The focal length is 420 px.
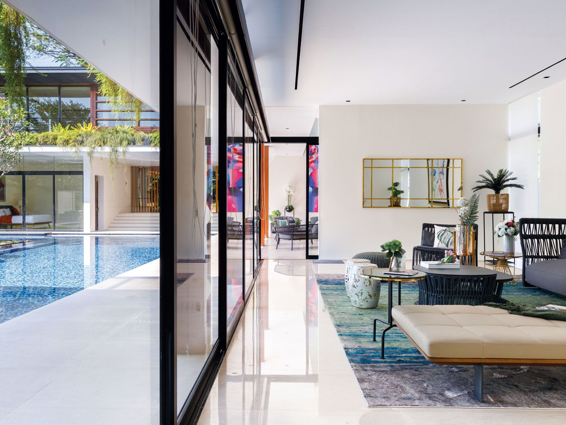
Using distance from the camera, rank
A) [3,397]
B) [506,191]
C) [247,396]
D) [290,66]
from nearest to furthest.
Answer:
1. [3,397]
2. [247,396]
3. [290,66]
4. [506,191]

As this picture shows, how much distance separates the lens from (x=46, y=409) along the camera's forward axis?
1.63 metres

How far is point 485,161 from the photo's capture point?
870cm

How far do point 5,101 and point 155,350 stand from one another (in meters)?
1.45

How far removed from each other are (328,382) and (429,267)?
2.07 m

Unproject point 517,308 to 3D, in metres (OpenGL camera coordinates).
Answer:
(1.71, -0.70, -3.10)

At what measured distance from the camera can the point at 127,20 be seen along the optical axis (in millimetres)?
1491

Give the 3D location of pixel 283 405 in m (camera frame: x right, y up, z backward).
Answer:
(0.00, -1.11, -2.44)

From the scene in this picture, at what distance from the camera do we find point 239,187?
478 centimetres

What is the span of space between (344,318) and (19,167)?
3977 mm

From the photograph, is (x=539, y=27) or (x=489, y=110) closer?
(x=539, y=27)

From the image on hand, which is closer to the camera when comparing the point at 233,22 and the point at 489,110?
the point at 233,22

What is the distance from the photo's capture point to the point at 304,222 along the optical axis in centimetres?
1528

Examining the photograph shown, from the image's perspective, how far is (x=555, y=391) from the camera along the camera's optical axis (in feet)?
8.62

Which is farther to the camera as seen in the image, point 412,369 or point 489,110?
point 489,110

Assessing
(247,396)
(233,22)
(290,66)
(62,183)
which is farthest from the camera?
(290,66)

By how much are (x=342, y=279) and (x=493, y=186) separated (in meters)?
3.83

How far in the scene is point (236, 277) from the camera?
4417 millimetres

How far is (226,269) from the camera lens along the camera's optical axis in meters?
3.49

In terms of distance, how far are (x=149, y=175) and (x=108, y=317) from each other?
70 centimetres

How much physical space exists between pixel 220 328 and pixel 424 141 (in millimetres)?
6778

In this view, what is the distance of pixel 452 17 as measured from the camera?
470 centimetres

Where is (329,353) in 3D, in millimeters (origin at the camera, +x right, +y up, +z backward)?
(368, -1114, -3339)
